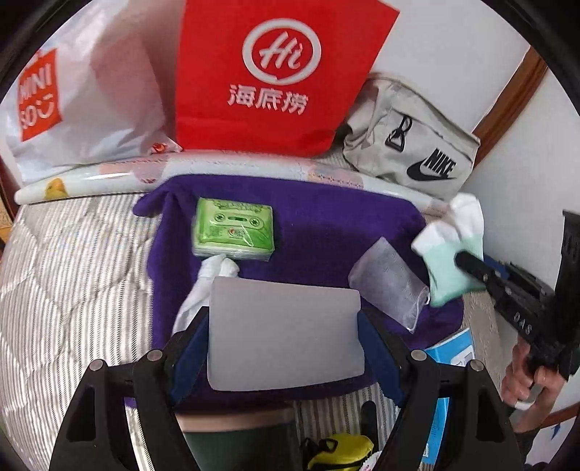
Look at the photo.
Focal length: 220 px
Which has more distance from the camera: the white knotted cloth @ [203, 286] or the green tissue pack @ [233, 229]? the green tissue pack
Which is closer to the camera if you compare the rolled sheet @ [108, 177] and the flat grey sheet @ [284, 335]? the flat grey sheet
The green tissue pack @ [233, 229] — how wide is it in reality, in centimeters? about 7.6 centimeters
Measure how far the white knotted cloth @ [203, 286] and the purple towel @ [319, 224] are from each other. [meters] about 0.152 meters
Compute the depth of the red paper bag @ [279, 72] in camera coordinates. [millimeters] about 189 millimeters
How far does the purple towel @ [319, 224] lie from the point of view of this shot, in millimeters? about 260 millimeters
